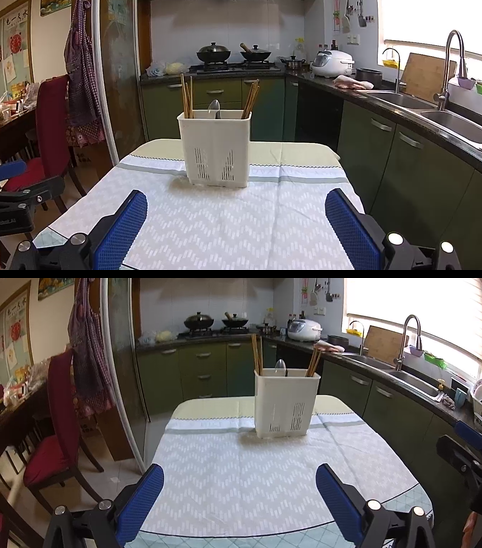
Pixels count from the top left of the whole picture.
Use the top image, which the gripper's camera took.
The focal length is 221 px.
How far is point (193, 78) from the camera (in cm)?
181.1
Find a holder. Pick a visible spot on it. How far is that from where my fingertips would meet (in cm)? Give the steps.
Where the fingertips would meet: pixel (235, 193), depth ≈ 12.9 cm
Holder: pixel (216, 147), depth ≈ 43.8 cm
Forward = object depth − fingertip depth = 43.8 − 12.9 = 30.9 cm
Right of the fingertips ≈ -3.5 cm
Down from the fingertips ≈ -0.8 cm
Straight-line distance = √(forward² + right² + down²) = √(30.9² + (-3.5)² + (-0.8)²) = 31.1 cm
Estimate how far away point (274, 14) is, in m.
2.21
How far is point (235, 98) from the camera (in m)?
1.93
